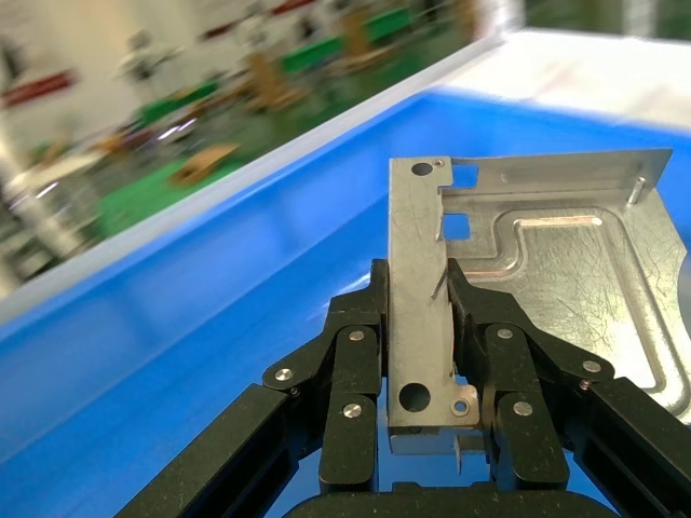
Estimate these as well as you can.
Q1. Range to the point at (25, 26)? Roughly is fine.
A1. 323 cm.

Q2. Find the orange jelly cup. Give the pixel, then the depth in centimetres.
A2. Not in the image.

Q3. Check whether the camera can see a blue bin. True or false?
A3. True.

